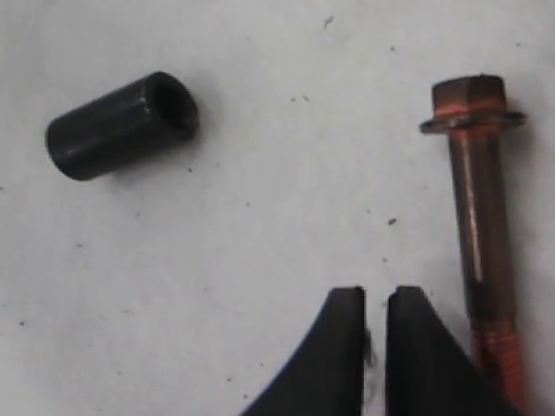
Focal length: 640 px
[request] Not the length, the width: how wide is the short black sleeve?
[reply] 1.7 centimeters
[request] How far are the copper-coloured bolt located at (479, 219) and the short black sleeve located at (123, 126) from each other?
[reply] 8.7 centimeters
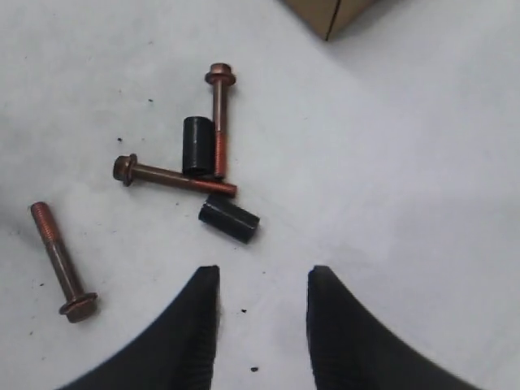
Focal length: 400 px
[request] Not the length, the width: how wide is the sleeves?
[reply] 1.8 centimeters
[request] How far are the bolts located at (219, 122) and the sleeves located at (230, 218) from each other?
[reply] 6.5 centimeters
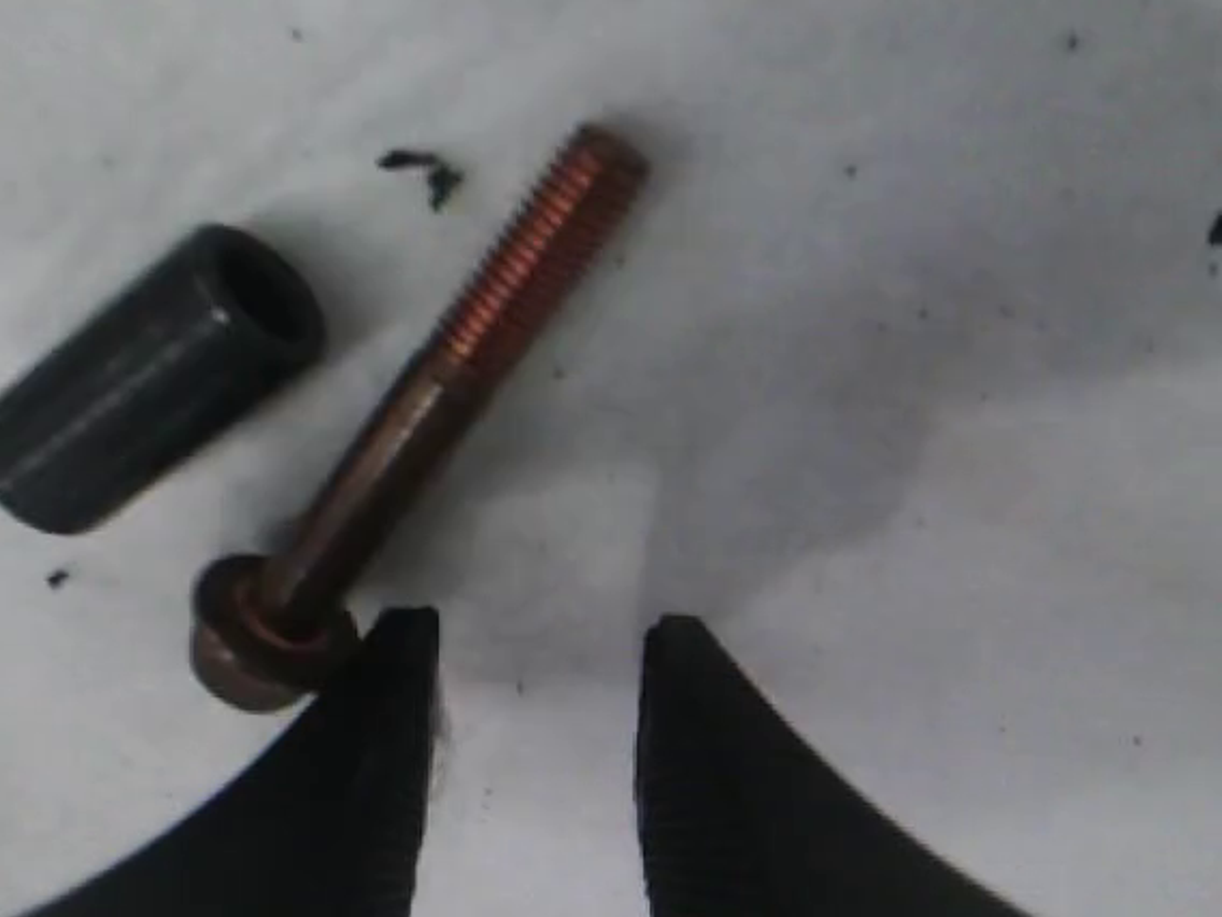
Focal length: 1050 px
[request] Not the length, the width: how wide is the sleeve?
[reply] 1.6 centimeters
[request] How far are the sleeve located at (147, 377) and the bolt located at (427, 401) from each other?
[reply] 2.8 centimeters
